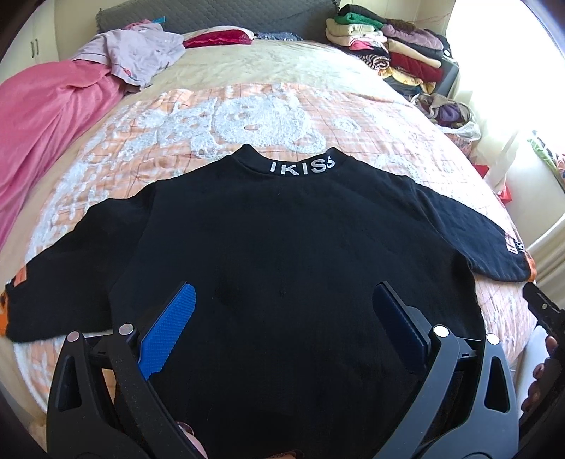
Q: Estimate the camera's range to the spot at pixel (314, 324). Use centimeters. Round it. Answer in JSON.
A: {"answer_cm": 17}
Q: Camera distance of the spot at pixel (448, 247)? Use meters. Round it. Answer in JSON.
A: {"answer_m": 0.22}
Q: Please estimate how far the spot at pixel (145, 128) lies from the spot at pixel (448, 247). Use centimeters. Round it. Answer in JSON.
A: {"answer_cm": 55}
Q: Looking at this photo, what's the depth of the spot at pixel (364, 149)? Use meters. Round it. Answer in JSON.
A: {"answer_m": 0.35}
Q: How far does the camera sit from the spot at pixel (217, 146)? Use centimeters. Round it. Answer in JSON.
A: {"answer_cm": 31}
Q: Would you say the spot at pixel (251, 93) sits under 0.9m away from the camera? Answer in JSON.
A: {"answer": true}
